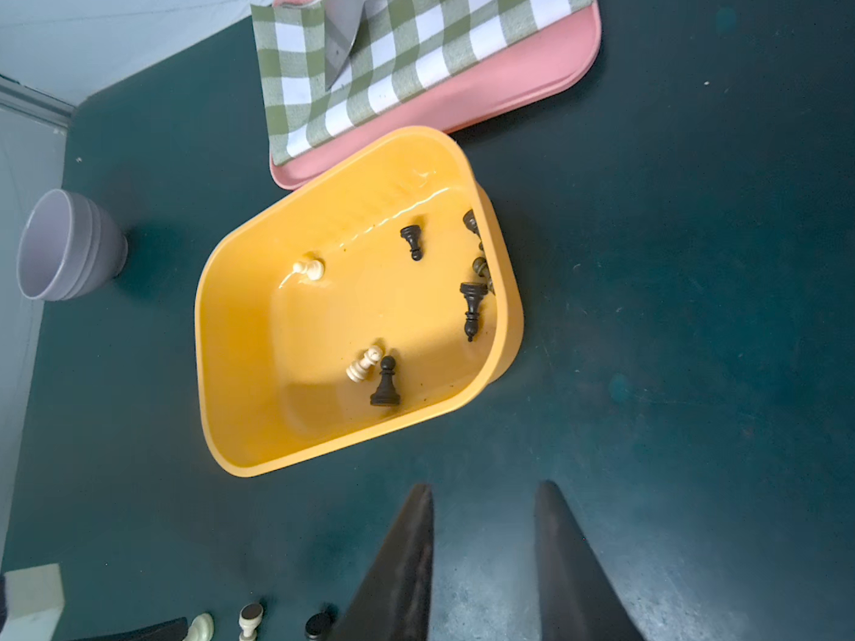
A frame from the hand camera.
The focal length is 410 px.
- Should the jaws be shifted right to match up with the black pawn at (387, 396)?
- No.
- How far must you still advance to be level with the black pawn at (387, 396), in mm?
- It's 164 millimeters.
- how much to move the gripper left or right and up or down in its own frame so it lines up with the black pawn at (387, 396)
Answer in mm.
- You'd move 61 millimeters left and 114 millimeters down.
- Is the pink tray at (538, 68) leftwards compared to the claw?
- No.
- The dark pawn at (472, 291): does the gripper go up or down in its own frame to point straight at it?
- It's down.
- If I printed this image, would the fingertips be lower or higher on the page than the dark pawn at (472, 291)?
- In the image, the fingertips appear lower than the dark pawn at (472, 291).
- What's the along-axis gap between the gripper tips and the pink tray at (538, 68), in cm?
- The pink tray at (538, 68): 27 centimeters.
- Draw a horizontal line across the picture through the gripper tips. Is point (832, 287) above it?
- Yes.
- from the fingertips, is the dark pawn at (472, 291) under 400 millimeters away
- Yes.
